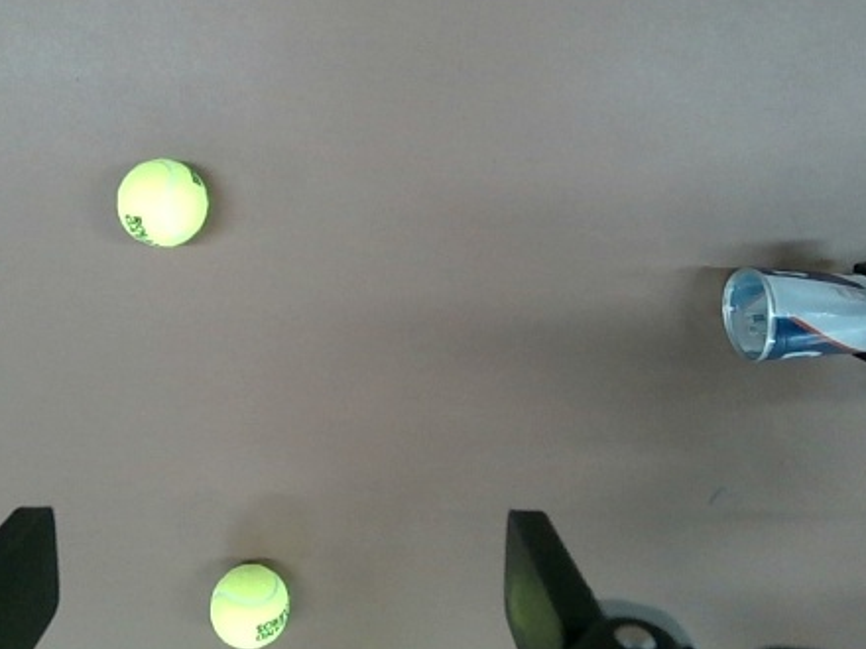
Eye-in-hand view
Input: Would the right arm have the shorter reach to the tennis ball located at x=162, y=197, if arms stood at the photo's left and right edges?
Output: no
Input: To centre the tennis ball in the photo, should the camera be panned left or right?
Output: left
